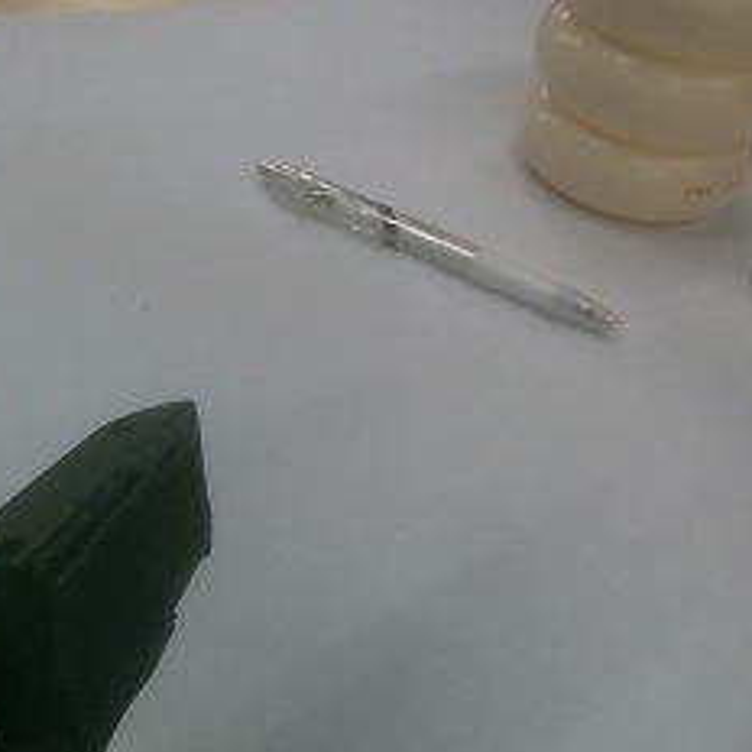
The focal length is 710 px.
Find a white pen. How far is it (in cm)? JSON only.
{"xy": [299, 186], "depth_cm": 26.7}
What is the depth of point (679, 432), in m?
0.21
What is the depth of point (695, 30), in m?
0.23
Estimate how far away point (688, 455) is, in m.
0.21
